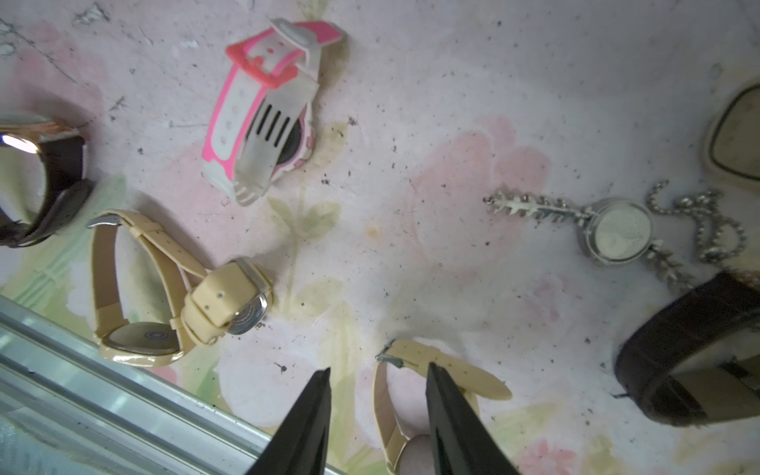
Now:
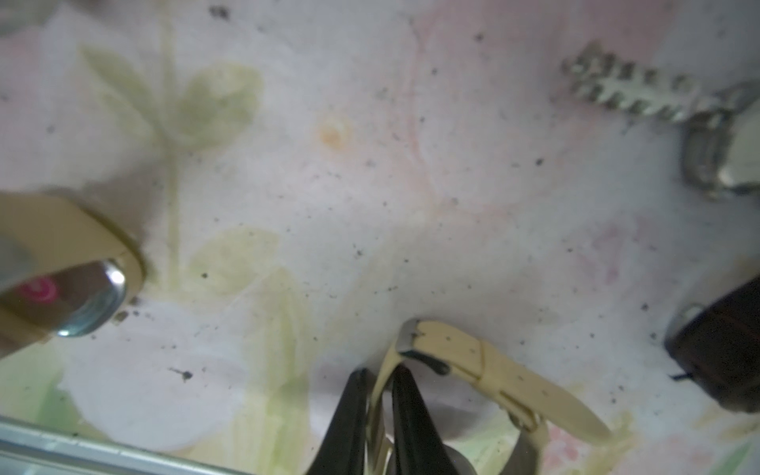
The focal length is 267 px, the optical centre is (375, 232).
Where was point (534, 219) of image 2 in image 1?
[490, 276]
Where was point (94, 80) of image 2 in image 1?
[269, 210]
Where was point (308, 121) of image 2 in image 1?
[361, 225]
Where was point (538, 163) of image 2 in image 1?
[487, 244]
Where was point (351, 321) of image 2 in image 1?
[382, 337]
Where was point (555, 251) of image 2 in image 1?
[509, 296]
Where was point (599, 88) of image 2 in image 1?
[512, 206]
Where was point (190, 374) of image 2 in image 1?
[285, 368]
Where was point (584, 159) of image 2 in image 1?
[514, 242]
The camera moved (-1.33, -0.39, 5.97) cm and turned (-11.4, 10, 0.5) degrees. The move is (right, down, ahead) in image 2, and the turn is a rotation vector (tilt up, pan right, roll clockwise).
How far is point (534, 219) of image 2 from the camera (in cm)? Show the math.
Same point in image 1: (490, 276)
Lens distortion: small
Without the rotation = (490, 276) rotated by (11.4, -10, -0.5) degrees = (437, 221)
Disparity in x = 437 - 534 = -97 px
Pixels from centre = 437 - 375 = 62 px
Depth = (focal length * move right - pixels from centre * move ahead) / disparity = (267 * (-1.33) - 62 * 5.97) / (-97) = (-355.11 - 370.14) / (-97) = -725.25 / (-97) = 7.5 cm
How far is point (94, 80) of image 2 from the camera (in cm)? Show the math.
Same point in image 1: (269, 210)
Lens distortion: small, but non-square pixels can throw off triangulation
Estimated depth: about 5.9 cm
